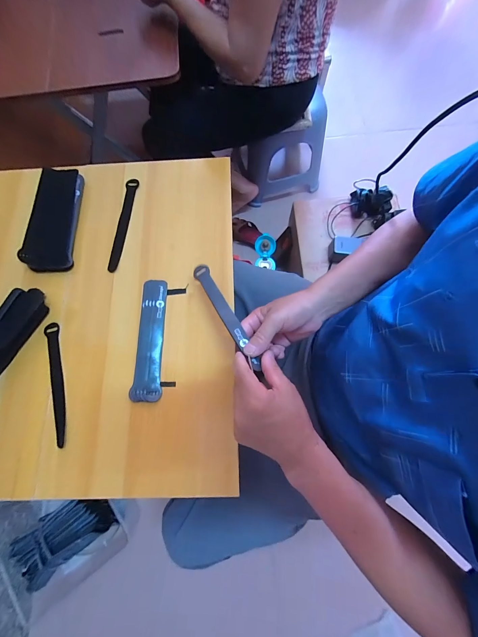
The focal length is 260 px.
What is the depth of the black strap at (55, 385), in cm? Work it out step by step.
Edge pixels: (51, 323), (62, 448)
True size ≈ 20.3 cm
Apparent size = √((62 − 51)² + (448 − 323)²) = 125 px
Depth = focal length × true size ÷ apparent size = 260 × 20.3 ÷ 125 = 42.2 cm
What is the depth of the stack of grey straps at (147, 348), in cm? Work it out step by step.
Edge pixels: (160, 280), (144, 402)
True size ≈ 20.3 cm
Apparent size = √((160 − 144)² + (402 − 280)²) = 123 px
Depth = focal length × true size ÷ apparent size = 260 × 20.3 ÷ 123 = 42.9 cm
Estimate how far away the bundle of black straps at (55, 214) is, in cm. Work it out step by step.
Edge pixels: (57, 169), (43, 273)
True size ≈ 19.3 cm
Apparent size = √((57 − 43)² + (273 − 169)²) = 105 px
Depth = focal length × true size ÷ apparent size = 260 × 19.3 ÷ 105 = 47.8 cm
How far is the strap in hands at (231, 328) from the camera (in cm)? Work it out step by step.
Edge pixels: (198, 266), (267, 387)
True size ≈ 20.5 cm
Apparent size = √((267 − 198)² + (387 − 266)²) = 139 px
Depth = focal length × true size ÷ apparent size = 260 × 20.5 ÷ 139 = 38.3 cm
